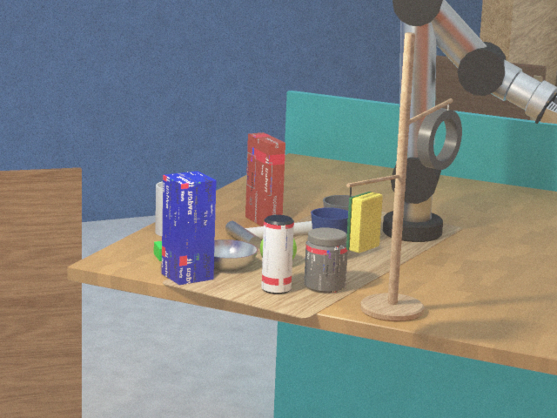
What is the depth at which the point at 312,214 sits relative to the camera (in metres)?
2.625

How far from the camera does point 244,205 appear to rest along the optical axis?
299.6 cm

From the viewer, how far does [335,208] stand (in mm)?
2672

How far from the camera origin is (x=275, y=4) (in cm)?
553.7

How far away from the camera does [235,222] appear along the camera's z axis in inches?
109.34

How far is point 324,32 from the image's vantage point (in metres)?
5.664

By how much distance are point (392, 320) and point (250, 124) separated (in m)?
3.340

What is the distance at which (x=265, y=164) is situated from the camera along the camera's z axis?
9.211 ft

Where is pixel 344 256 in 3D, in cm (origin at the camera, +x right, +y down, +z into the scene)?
(11.7, 8.4, 246.2)

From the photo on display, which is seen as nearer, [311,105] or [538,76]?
[311,105]

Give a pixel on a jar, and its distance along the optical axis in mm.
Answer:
(325,260), 2448 mm

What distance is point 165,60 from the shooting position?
540.1 centimetres

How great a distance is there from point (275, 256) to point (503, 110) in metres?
2.120

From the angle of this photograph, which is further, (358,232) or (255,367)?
(255,367)

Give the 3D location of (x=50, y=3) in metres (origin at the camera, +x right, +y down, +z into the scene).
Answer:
(-0.846, -0.762, 5.145)

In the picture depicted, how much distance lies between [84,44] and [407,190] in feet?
8.964

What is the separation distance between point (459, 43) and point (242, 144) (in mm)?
2975

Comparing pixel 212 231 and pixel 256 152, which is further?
pixel 256 152
